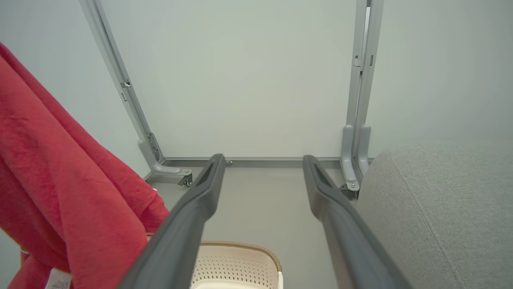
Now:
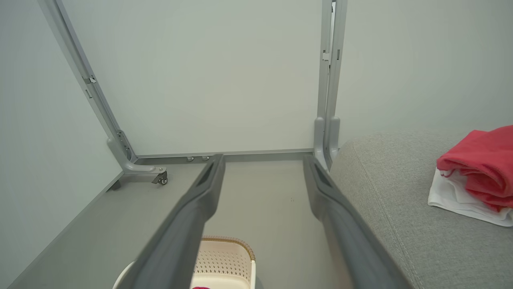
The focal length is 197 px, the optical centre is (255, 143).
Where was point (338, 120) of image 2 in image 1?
[369, 128]
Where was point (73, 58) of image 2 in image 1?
[111, 64]
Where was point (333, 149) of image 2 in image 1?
[362, 158]
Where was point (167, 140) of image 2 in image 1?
[193, 143]
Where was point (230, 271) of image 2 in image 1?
[253, 280]
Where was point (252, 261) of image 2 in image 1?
[279, 273]
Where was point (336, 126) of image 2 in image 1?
[366, 135]
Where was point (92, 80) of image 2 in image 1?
[127, 85]
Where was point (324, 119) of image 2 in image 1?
[354, 127]
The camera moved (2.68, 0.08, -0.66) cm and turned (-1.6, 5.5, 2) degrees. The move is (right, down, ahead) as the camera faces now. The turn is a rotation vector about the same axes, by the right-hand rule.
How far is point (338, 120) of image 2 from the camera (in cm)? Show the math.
Same point in image 1: (369, 128)
Lens distortion: small
With the camera's turn undone = (369, 128) rotated by (1.6, -5.5, -2) degrees = (345, 120)
Shift in x = 345 - 338 = 7 px, too small to triangulate
Depth: about 83.1 cm
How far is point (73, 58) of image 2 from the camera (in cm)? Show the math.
Same point in image 1: (111, 64)
Lens distortion: too large to triangulate
Depth: about 73.2 cm
